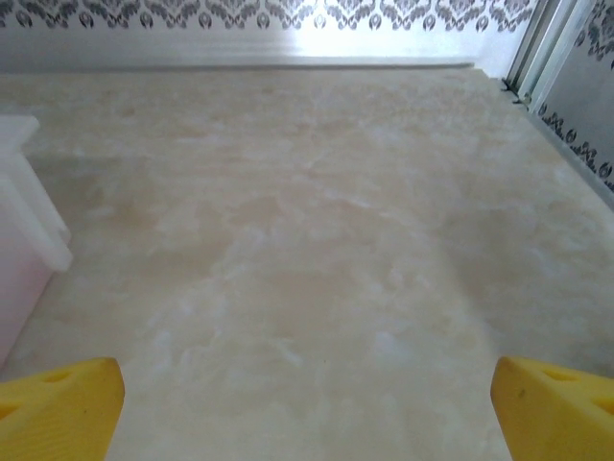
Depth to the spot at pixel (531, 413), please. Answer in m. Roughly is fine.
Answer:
0.08 meters
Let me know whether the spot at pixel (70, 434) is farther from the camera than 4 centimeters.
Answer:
yes
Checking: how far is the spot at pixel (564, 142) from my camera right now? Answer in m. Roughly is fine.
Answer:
0.41 meters
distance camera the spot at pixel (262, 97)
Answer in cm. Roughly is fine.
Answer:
36 centimeters
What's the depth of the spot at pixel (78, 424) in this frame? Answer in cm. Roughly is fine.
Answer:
8 centimeters
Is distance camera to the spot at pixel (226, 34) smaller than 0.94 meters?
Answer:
yes
